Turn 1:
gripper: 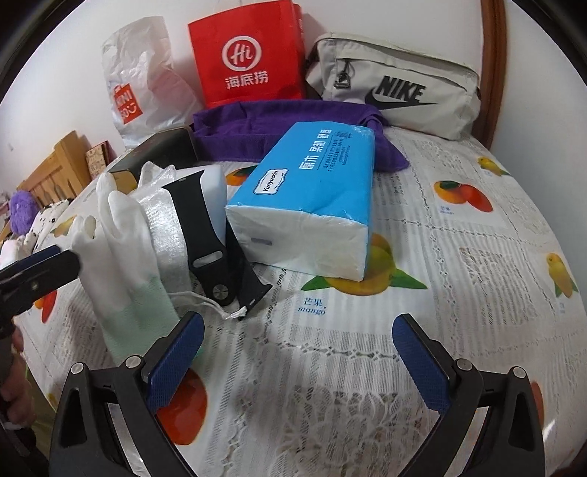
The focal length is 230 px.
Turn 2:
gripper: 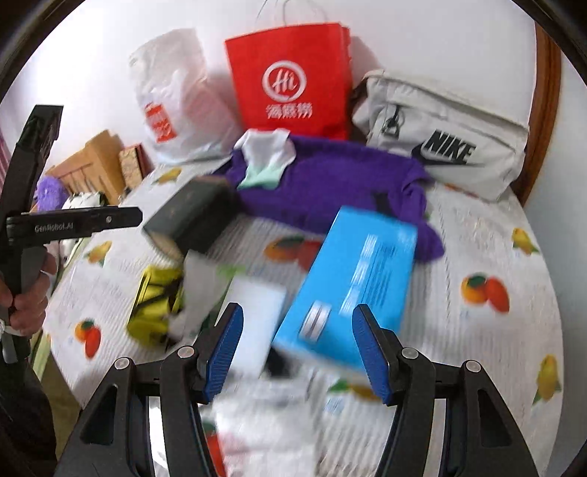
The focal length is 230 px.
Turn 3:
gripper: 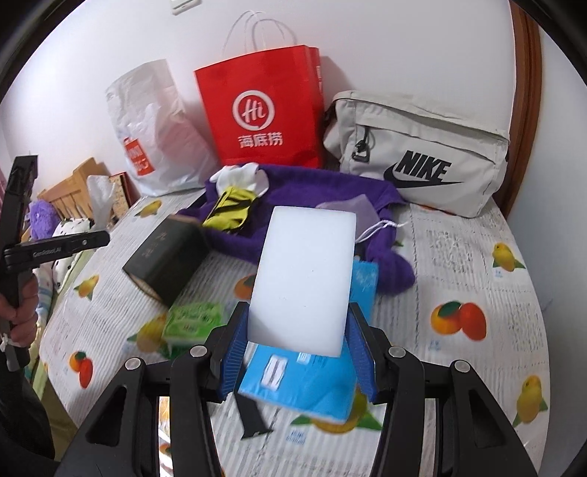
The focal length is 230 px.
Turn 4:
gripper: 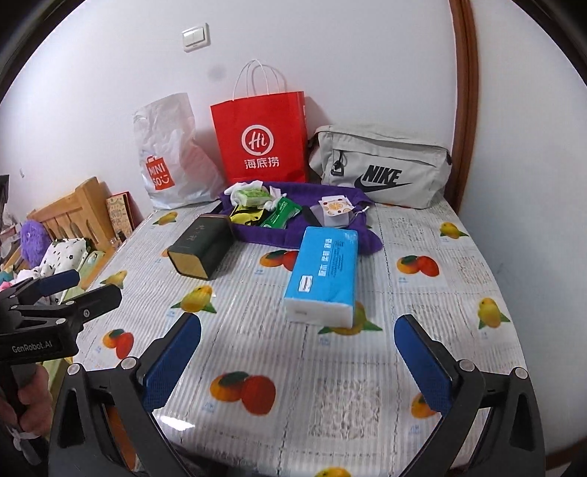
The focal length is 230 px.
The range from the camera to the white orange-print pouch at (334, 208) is 0.456m.
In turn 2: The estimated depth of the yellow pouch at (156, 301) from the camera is 0.228m.
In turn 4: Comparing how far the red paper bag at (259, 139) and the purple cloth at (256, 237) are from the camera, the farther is the red paper bag.
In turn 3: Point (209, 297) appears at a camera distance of 0.284m.
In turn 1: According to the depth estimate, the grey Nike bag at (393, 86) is 0.317m from the camera.
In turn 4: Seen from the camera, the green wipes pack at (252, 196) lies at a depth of 0.498m.
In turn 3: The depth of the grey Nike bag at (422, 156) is 0.312m.
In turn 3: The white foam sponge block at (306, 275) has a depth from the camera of 0.117m.
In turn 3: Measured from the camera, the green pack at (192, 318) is 0.229m away.
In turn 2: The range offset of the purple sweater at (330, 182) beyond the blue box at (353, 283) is 0.191m.
